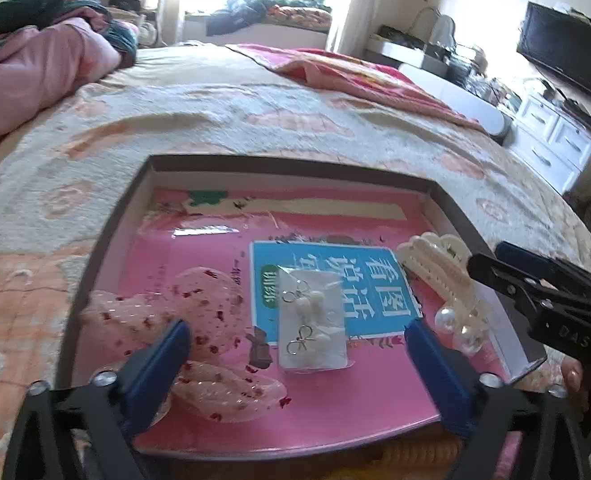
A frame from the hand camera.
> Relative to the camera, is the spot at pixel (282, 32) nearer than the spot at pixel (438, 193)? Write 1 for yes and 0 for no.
0
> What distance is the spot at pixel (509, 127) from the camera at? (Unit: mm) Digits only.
1196
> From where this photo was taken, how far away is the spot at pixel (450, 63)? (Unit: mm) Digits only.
1712
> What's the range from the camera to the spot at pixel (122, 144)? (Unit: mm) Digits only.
300
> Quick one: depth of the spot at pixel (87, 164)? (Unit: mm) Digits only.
263
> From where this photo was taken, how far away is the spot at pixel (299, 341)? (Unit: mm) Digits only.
143
